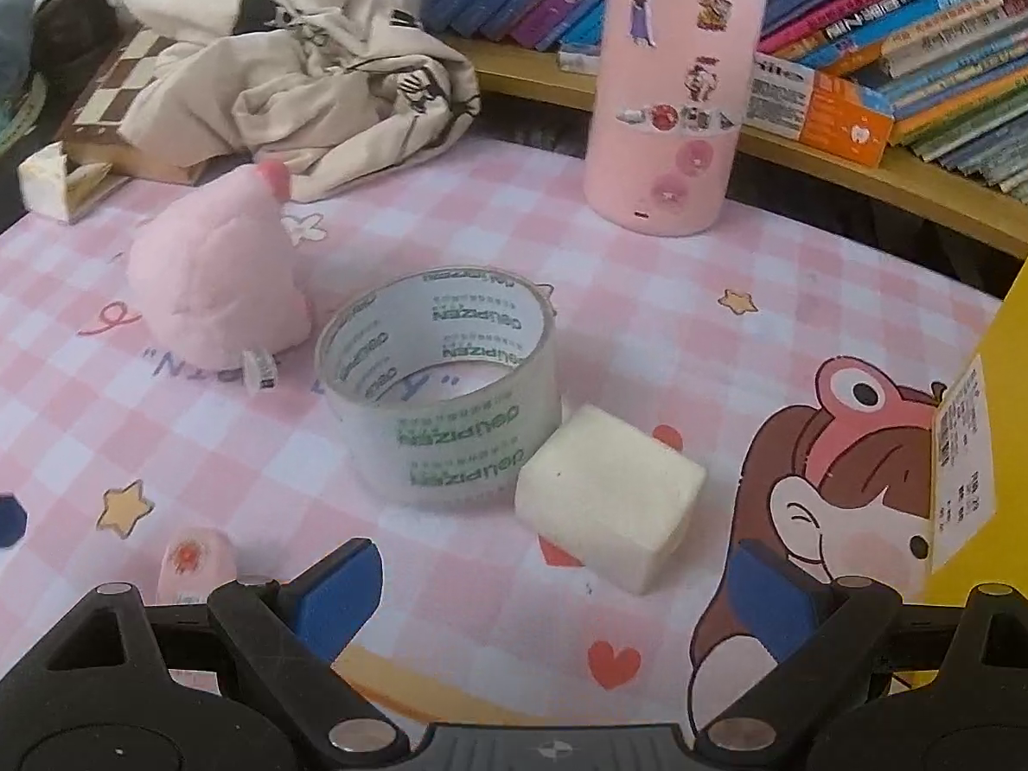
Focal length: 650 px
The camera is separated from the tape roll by 0.20 m.
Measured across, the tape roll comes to 0.07 m.
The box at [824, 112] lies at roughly 0.36 m from the camera.
